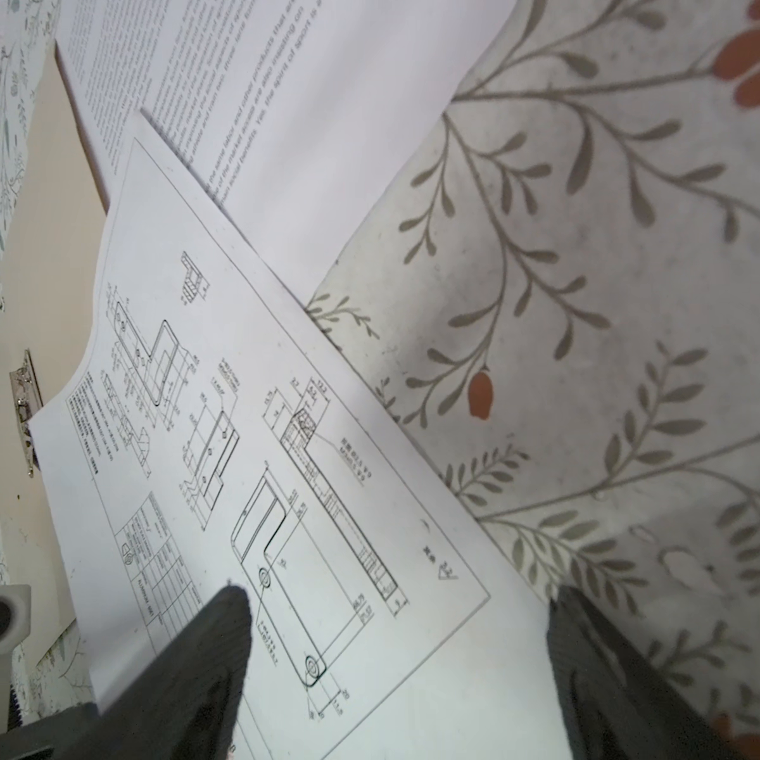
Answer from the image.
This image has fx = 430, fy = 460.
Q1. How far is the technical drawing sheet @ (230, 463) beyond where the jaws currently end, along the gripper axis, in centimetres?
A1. 8.4 cm

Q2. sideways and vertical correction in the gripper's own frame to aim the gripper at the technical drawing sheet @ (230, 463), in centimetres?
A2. left: 7.0 cm and down: 2.7 cm

